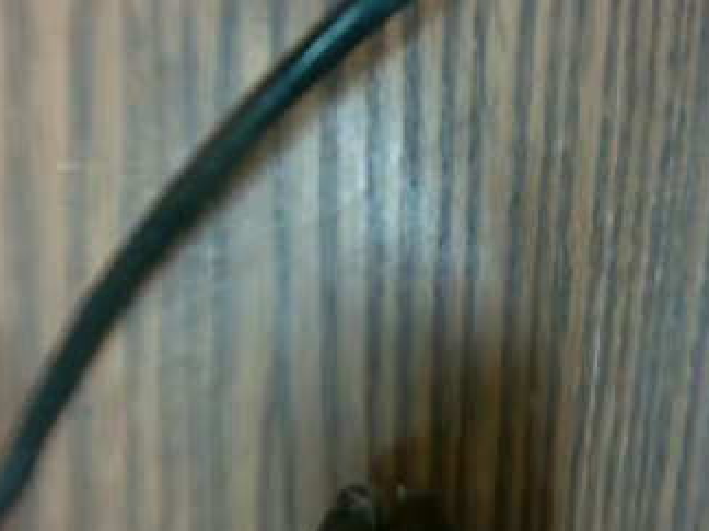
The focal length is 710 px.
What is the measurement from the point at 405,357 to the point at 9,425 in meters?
0.07

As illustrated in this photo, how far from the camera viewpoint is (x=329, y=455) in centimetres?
10.6

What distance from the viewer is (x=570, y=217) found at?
0.287ft

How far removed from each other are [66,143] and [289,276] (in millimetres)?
39

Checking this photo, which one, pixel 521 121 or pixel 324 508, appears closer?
pixel 521 121

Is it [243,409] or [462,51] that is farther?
[243,409]

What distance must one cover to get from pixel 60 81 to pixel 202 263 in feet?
0.11

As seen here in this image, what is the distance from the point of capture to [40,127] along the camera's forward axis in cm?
10.8

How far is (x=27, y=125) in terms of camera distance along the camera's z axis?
10.9cm

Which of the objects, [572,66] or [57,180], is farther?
[57,180]

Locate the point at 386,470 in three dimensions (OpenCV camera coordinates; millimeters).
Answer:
(5, 30, 103)

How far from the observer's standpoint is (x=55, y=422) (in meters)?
0.12

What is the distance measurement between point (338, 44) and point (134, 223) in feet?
0.13

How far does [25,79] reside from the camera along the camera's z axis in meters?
0.11

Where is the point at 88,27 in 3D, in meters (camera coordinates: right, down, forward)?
(-0.037, -0.033, 0.102)

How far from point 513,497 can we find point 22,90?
92 mm

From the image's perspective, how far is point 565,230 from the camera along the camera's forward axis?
3.47 inches

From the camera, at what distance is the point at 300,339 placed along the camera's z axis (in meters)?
0.10

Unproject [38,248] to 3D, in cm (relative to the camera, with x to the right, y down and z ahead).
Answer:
(-4.9, -0.3, 11.3)

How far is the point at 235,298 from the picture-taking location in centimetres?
10.5

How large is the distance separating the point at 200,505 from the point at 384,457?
33 mm
